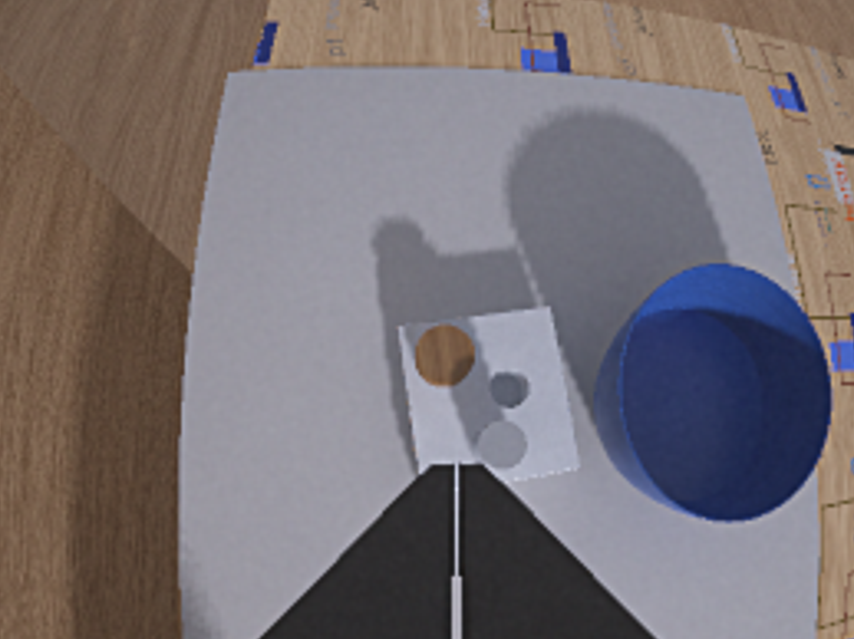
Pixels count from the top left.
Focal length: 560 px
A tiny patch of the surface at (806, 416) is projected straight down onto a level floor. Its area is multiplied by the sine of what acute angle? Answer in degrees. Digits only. 6
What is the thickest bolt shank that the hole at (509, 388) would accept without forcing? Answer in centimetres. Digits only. 2
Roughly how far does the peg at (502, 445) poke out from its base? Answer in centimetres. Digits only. 3
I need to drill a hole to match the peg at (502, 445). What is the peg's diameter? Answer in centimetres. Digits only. 2
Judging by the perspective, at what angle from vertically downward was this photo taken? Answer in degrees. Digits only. 15
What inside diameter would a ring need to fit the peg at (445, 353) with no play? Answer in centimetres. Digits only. 3
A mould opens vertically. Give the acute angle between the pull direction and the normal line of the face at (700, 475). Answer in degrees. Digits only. 1
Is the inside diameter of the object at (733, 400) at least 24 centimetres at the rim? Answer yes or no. No.
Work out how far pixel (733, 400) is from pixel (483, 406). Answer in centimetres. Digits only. 16
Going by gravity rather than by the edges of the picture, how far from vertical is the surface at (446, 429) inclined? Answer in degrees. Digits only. 90
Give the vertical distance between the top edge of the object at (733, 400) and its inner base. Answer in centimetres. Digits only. 6
